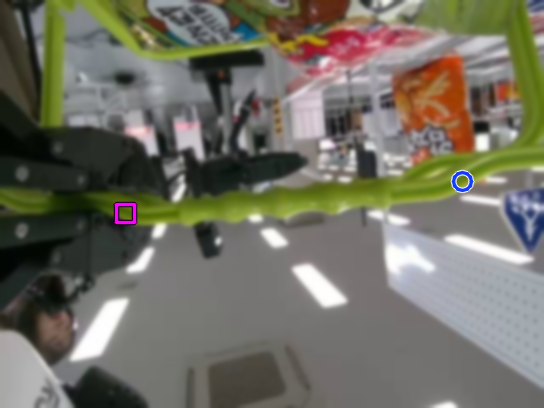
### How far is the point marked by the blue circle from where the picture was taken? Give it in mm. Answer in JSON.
{"result_mm": 144}

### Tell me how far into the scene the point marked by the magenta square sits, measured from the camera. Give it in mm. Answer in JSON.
{"result_mm": 138}

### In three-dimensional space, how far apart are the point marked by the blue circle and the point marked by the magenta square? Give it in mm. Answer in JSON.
{"result_mm": 145}

